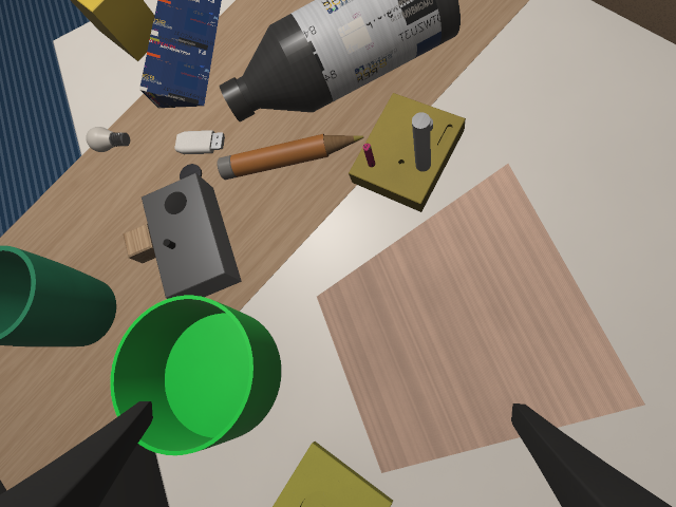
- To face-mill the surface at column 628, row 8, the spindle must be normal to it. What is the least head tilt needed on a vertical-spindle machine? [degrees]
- 90°
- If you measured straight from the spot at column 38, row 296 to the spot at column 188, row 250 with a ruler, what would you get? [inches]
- 4 in
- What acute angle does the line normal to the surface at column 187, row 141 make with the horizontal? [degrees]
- 90°
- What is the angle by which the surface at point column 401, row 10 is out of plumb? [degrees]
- 51°
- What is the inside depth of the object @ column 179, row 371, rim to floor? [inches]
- 2 in
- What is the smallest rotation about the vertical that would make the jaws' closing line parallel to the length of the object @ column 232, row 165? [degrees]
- 8°
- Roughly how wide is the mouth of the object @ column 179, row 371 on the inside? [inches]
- 4 in
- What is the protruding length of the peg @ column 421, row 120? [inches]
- 2 in
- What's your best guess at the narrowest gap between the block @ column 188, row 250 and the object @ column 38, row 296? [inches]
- 2 in
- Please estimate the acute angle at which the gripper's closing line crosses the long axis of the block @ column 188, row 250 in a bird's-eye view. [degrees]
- 69°
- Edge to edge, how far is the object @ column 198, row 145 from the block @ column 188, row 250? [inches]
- 1 in
